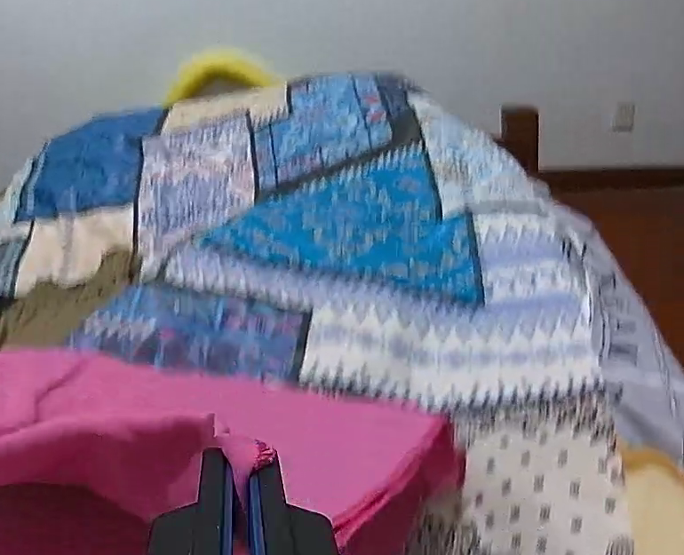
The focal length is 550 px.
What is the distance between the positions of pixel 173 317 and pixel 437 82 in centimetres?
135.8

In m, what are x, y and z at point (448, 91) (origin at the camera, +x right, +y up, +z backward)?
(0.332, 0.553, -1.560)

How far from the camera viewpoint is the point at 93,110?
151.6 centimetres

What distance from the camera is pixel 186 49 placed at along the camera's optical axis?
1.444 meters

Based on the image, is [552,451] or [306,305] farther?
[306,305]

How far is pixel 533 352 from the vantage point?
0.396 metres

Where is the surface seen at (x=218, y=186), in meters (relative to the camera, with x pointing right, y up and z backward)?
(-0.165, 0.125, -0.732)

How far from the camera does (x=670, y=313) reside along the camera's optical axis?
1.246 metres

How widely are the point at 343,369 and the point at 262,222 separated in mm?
180

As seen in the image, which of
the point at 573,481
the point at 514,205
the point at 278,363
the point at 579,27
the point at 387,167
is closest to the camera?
the point at 573,481

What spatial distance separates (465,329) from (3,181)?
1.746 m

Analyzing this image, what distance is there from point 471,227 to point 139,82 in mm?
1307

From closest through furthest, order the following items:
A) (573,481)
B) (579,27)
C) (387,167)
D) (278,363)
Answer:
(573,481), (278,363), (387,167), (579,27)

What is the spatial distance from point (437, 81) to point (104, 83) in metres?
0.985

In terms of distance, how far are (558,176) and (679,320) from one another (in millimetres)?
666

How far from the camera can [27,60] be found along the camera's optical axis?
139.7 cm

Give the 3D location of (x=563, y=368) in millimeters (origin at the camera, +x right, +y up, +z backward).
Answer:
(163, -61, -373)

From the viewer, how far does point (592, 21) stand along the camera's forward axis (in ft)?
4.700

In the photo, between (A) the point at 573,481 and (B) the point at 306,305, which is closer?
(A) the point at 573,481

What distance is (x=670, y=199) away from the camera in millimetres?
1682

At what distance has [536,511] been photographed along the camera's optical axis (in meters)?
0.281

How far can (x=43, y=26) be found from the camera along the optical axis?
1.346 meters
